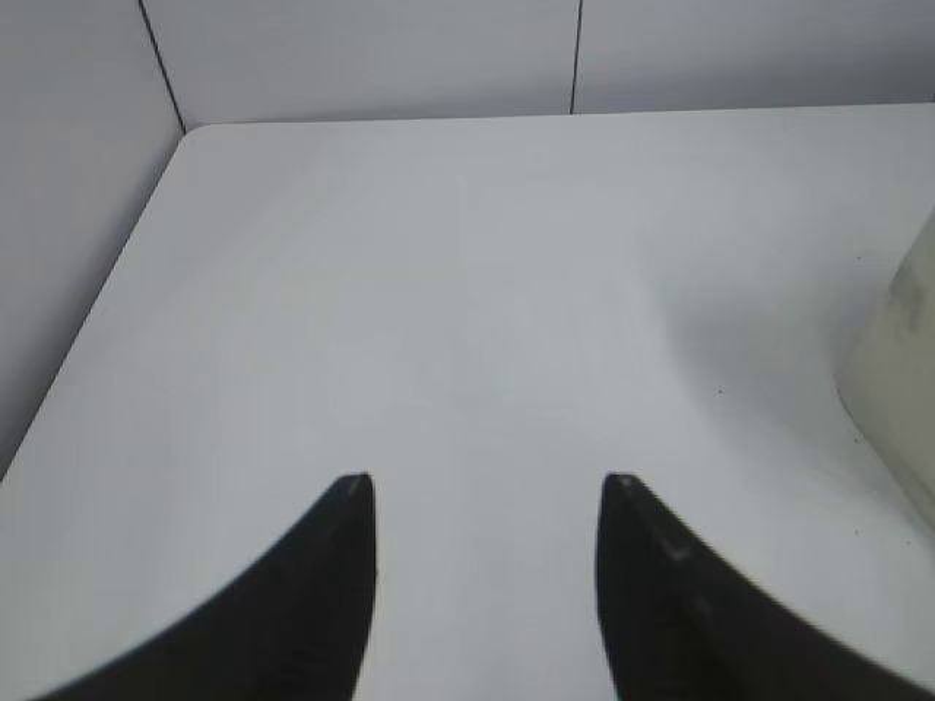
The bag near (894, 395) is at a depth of 38.3 cm.
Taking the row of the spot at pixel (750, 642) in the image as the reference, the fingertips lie above it.
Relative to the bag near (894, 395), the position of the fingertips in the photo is lower.
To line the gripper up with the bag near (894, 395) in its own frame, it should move 22.1 cm to the right and 9.5 cm down.
